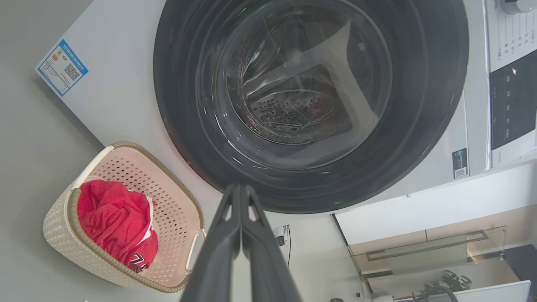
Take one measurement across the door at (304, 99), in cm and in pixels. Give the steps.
True span ≈ 43.3 cm
Edge pixels: (157, 99), (459, 99)
Span in pixels = 459 - 157 = 302 px
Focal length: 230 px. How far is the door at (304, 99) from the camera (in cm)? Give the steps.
Distance = focal length × true span / span in pixels = 230 × 43.3 / 302 = 33.0 cm
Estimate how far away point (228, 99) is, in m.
0.422
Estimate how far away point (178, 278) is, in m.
0.426
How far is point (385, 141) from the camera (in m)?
0.367
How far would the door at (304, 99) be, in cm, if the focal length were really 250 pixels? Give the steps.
Distance = focal length × true span / span in pixels = 250 × 43.3 / 302 = 35.8 cm
